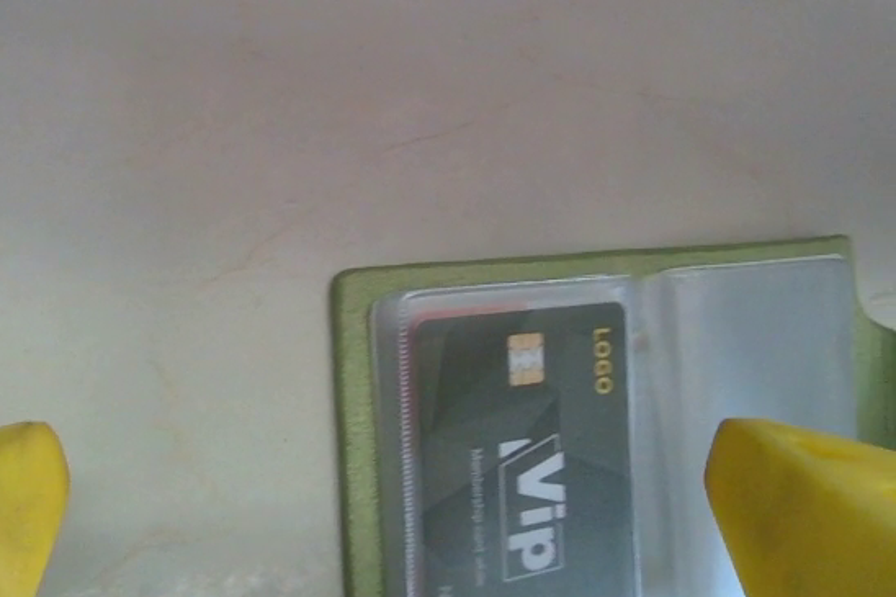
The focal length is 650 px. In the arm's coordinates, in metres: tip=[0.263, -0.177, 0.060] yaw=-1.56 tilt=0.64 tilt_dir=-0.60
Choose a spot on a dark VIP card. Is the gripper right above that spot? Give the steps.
Dark VIP card: pixel (527, 525)
Where the gripper would land: (301, 394)
Error right in the picture: about 0.047 m
Error up in the picture: about -0.031 m
Picture right, in the arm's axes = (cos(yaw), sin(yaw)) = (cos(-1.56), sin(-1.56)) = (0.011, -1.000)
Picture up, in the arm's axes = (-sin(yaw), cos(yaw)) = (1.000, 0.011)
Move = error right * picture right + error up * picture up = 0.047 * (0.011, -1.000) + (-0.031) * (1.000, 0.011) = (-0.030, -0.047) m
Goal = tip + move = (0.263, -0.177) + (-0.030, -0.047) = (0.233, -0.224) m
Length of the move = sqrt((-0.030)^2 + (-0.047)^2) = 0.056 m
Lined up (within 0.02 m)? 0.056 >= 0.02, so no
